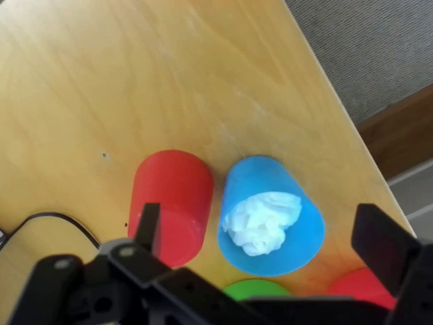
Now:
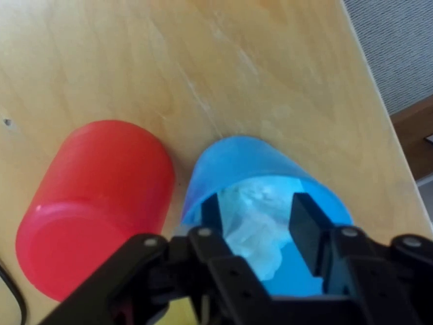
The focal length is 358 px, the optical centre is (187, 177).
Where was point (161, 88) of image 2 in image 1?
[203, 128]
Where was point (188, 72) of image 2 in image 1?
[220, 117]
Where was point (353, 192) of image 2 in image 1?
[339, 188]
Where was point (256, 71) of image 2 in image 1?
[265, 114]
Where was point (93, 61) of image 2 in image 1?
[158, 114]
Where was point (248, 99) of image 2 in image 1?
[261, 131]
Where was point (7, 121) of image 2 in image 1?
[104, 154]
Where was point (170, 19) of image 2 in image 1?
[207, 86]
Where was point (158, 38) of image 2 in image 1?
[199, 98]
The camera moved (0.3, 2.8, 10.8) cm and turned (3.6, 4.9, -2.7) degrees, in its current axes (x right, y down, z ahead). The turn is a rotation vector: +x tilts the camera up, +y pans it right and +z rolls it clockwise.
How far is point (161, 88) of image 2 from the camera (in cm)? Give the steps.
Same point in image 1: (203, 128)
Lens distortion: small
With the camera's turn undone = (203, 128) rotated by (-3.6, -4.9, 2.7) degrees = (174, 151)
Disparity in y = 151 − 88 = 63 px
Pixels from centre = 151 − 177 = -26 px
Depth = (focal length × move down − pixels from centre × move ahead) ÷ disparity = (358 × 2.8 − (-26) × 10.8) ÷ 63 = (1002.4 − (-280.8)) ÷ 63 = 1283.2 ÷ 63 = 20.4 cm
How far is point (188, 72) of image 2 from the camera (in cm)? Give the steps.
Same point in image 1: (220, 117)
Lens distortion: small
With the camera's turn undone = (220, 117) rotated by (-3.6, -4.9, 2.7) degrees = (191, 141)
Disparity in y = 141 − 72 = 69 px
Pixels from centre = 141 − 177 = -36 px
Depth = (focal length × move down − pixels from centre × move ahead) ÷ disparity = (358 × 2.8 − (-36) × 10.8) ÷ 69 = (1002.4 − (-388.8)) ÷ 69 = 1391.2 ÷ 69 = 20.2 cm
